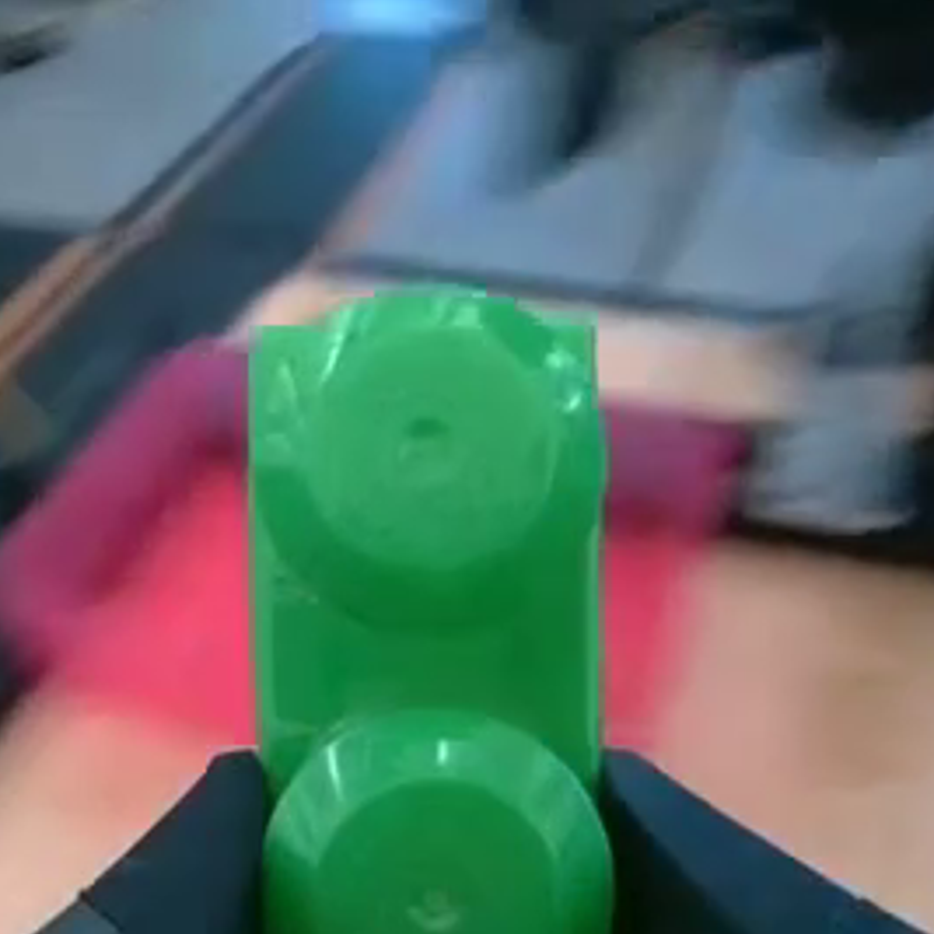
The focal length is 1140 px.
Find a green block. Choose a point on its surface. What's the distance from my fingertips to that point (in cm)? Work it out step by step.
Where the fingertips would meet: pixel (432, 828), depth ≈ 11.0 cm
Green block: pixel (425, 397), depth ≈ 8.1 cm
Forward = object depth - fingertip depth = 8.1 - 11.0 = -2.9 cm
Right of the fingertips ≈ -0.3 cm
Down from the fingertips ≈ -3.6 cm
Total distance = √(forward² + right² + down²) = √((-2.9)² + (-0.3)² + (-3.6)²) = 4.6 cm
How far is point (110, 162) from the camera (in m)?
2.925
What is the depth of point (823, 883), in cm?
7.7
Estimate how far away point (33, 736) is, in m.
0.454
